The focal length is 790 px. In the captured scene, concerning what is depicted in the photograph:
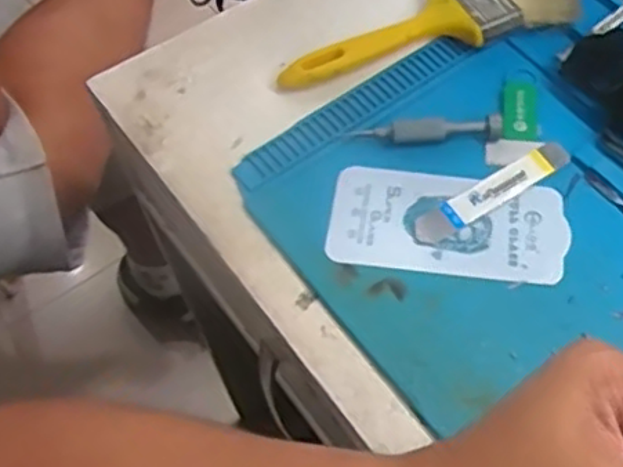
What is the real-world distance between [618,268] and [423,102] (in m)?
0.174

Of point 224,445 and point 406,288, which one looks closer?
point 224,445

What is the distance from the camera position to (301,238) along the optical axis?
1.604 feet

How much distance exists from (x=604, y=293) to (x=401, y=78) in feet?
0.675

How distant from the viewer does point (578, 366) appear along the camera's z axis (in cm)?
30.9

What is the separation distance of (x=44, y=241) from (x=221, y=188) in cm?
19.9

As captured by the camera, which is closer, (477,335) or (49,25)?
(477,335)

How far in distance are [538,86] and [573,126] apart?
0.129ft

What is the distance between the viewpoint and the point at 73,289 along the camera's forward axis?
1378mm

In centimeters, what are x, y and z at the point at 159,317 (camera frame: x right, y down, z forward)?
(-22.2, 12.0, 126.2)

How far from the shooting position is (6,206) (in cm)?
63.6

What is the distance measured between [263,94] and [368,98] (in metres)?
0.075

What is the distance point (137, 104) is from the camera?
0.561 m

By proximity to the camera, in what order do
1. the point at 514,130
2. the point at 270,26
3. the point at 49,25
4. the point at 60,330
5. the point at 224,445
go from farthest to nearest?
the point at 60,330
the point at 49,25
the point at 270,26
the point at 514,130
the point at 224,445

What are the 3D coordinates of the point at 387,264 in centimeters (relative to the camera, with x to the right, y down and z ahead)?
(4.7, 1.8, 48.2)

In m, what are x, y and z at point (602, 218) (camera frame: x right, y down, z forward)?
(0.184, -0.009, 0.481)

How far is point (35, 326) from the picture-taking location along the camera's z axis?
1.396 meters

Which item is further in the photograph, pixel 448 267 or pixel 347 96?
pixel 347 96

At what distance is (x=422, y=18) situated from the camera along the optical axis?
558 millimetres

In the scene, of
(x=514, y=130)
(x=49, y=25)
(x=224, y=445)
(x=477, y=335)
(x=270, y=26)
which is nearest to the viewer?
(x=224, y=445)

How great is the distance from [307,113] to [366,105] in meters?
0.041

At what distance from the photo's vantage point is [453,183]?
50.3 centimetres

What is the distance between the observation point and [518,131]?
0.512 metres
